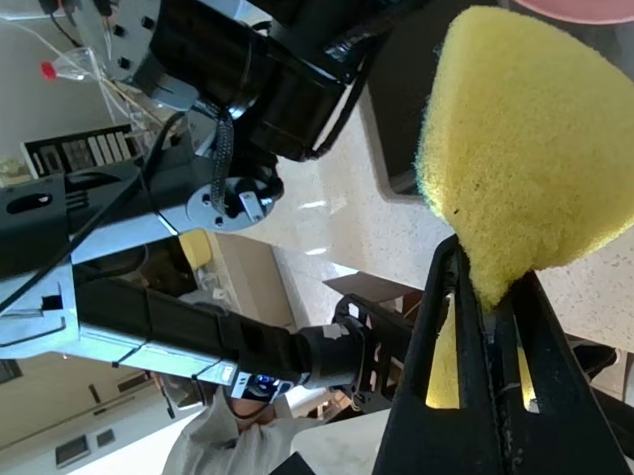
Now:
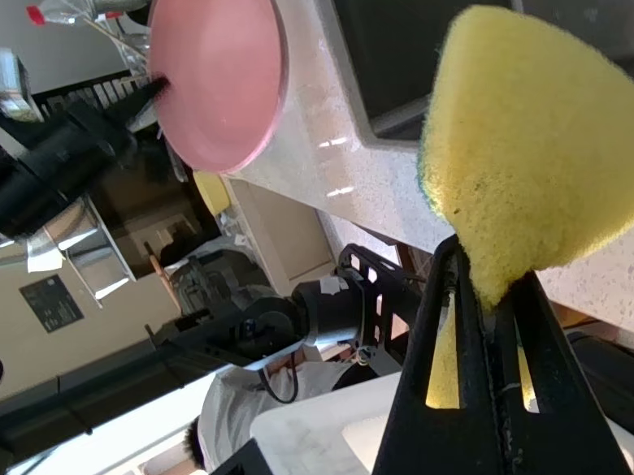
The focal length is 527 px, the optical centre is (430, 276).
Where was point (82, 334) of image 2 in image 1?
[20, 394]
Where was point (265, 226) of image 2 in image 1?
[246, 280]
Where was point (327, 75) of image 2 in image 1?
[353, 138]
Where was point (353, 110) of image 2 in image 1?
[376, 168]
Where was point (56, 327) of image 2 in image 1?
out of view
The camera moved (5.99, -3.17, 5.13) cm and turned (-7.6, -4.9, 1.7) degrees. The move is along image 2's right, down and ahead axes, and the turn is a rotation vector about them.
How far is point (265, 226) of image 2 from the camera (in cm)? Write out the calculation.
Match in image 1: (246, 280)
Lens distortion: small
Without the rotation = (246, 280) rotated by (7.6, 4.9, -1.7) degrees = (293, 215)
Disparity in x = 293 - 265 = 28 px
Pixels from centre = 293 - 430 = -137 px
Depth = (focal length · move right - pixels from centre · move ahead) / disparity = (527 · 5.99 - (-137) · 5.13) / 28 = (3156.73 - (-702.81)) / 28 = 3859.54 / 28 = 137.8 cm
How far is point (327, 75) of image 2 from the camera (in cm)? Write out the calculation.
Match in image 1: (353, 138)
Lens distortion: small
Without the rotation = (353, 138) rotated by (7.6, 4.9, -1.7) degrees = (391, 64)
Disparity in x = 391 - 327 = 64 px
Pixels from centre = 391 - 430 = -39 px
Depth = (focal length · move right - pixels from centre · move ahead) / disparity = (527 · 5.99 - (-39) · 5.13) / 64 = (3156.73 - (-200.07)) / 64 = 3356.8 / 64 = 52.5 cm
